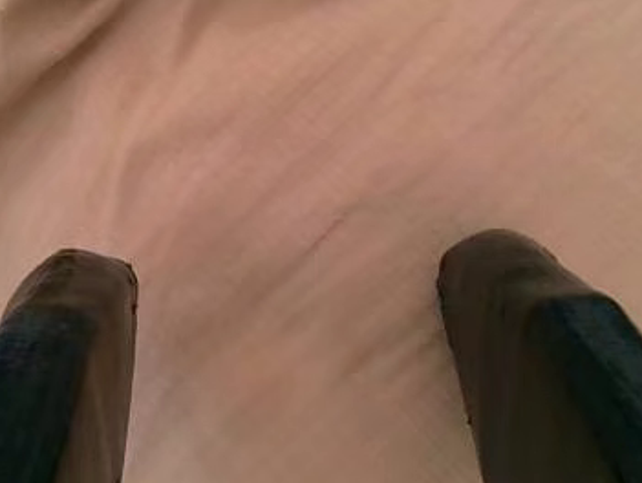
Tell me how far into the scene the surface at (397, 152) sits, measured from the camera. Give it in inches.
I'd say 4.4 inches.

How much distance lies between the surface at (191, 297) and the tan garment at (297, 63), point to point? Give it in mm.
roughly 40 millimetres

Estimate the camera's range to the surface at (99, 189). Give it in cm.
Maybe 12.2 centimetres.

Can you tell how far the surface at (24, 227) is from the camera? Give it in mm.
About 124 millimetres.

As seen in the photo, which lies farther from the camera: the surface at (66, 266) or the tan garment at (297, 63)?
I'd go with the tan garment at (297, 63).

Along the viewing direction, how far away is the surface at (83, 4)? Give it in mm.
The camera is 115 millimetres from the surface at (83, 4).

